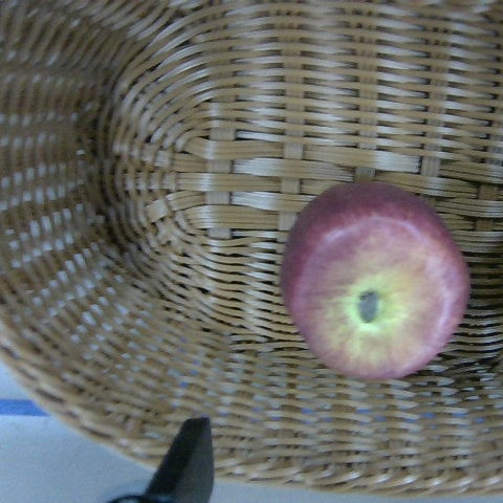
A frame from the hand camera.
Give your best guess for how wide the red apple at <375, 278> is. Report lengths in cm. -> I'd say 6.6 cm.
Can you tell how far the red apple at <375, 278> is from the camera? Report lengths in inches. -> It's roughly 6.9 in from the lens.
